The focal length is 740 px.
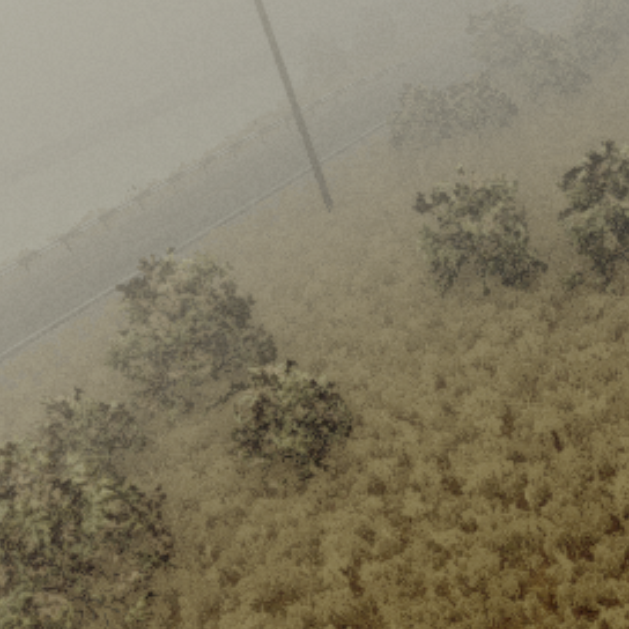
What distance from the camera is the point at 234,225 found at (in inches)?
1187

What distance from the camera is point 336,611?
10.7 meters

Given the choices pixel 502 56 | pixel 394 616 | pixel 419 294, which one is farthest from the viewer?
pixel 502 56

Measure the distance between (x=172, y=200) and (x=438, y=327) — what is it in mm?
22167

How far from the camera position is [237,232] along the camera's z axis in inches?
1112

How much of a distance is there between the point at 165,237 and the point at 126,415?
16.0 metres

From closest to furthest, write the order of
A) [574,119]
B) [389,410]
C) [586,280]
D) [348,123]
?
[389,410] < [586,280] < [574,119] < [348,123]

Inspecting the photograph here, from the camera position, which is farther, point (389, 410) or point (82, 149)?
point (82, 149)

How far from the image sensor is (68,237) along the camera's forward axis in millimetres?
34381

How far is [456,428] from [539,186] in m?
11.1

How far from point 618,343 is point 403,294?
6.25m

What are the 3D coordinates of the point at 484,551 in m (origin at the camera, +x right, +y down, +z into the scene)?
(2.50, 3.46, 10.38)

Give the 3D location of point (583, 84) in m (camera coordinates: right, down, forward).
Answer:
(11.46, -9.70, 30.39)

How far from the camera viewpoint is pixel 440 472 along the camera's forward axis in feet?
41.6

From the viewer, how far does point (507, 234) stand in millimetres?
16800

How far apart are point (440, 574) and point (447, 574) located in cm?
10

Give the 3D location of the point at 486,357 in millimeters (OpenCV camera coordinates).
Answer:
(3649, 902, 15082)

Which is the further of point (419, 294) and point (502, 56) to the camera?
point (502, 56)

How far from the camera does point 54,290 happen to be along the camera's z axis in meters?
29.7

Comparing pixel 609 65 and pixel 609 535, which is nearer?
pixel 609 535

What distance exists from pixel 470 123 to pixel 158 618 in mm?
22784

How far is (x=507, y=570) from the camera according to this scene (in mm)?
10016
